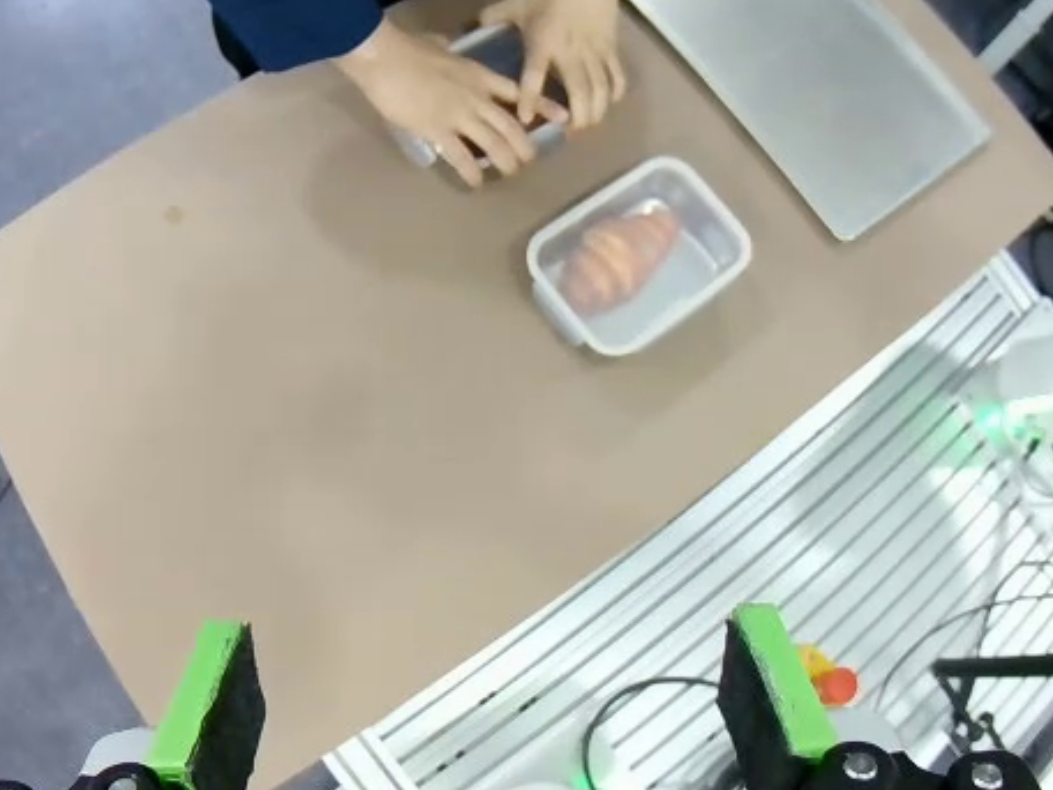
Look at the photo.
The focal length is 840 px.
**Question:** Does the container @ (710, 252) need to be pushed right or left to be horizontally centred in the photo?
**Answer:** Left

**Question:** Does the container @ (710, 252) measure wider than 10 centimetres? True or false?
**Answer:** True

